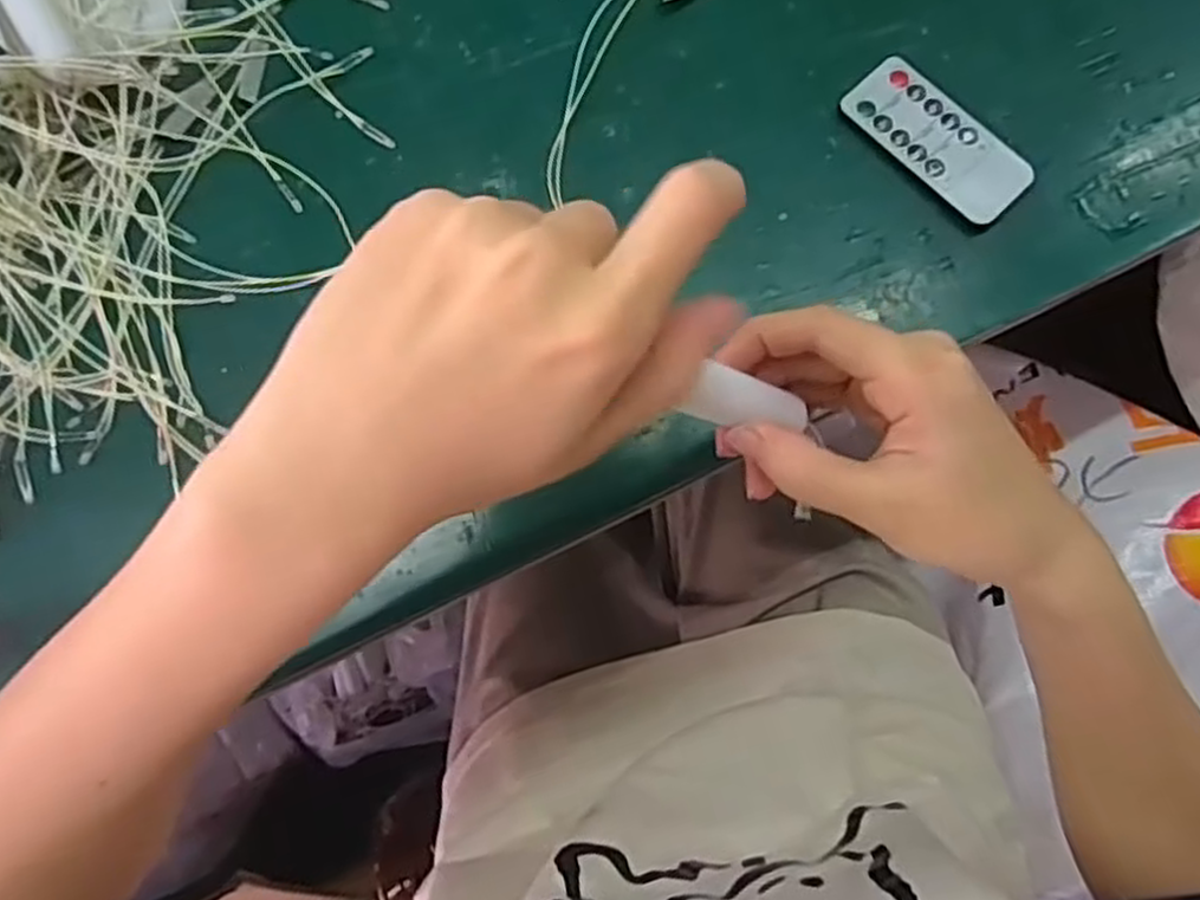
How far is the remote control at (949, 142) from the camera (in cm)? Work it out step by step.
Opposite edges: (862, 78), (1011, 207)
Real size parallel to the image plane ≈ 8.6 cm
Size in pixels = √((1011 - 862)² + (207 - 78)²) = 197 px
Focal length ≈ 880 px
Distance from the camera = focal length · real size / size in pixels = 880 · 8.6 / 197 = 38.4 cm
